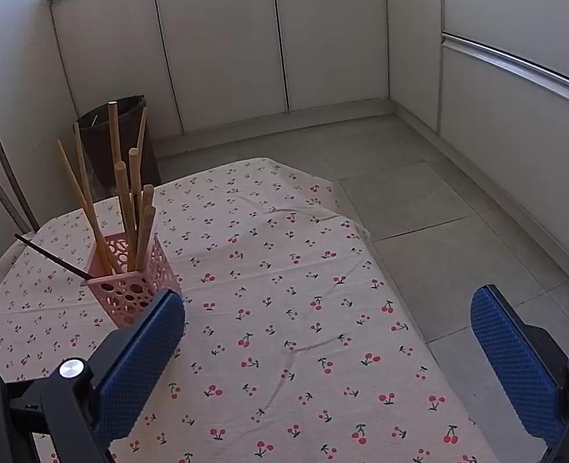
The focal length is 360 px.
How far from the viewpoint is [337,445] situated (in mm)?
259

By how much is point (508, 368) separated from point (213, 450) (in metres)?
0.274

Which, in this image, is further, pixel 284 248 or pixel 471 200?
pixel 471 200

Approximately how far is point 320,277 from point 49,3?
4.219 feet

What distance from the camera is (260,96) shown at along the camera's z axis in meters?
1.235

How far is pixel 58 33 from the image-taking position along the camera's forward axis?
94.4cm

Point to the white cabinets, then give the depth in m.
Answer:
(567,53), 0.417 m

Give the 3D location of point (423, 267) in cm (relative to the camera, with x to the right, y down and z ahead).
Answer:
(29.8, 8.3, 73.2)

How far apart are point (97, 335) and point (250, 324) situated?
0.642 ft

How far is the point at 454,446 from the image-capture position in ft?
0.757

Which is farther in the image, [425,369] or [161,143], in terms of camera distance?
[161,143]

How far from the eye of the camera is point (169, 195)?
0.591 meters

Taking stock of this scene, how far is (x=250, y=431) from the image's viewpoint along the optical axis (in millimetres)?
279

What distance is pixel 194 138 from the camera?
1299 mm

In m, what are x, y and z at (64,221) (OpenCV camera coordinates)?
(-0.425, -0.008, 0.596)

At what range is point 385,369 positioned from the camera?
30.5cm

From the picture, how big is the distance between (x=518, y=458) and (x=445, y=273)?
16.70 inches

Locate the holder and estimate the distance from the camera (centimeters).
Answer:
(128,282), 31.3 centimeters

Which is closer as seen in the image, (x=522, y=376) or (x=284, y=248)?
(x=522, y=376)

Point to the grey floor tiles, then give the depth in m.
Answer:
[428, 215], 0.863 m
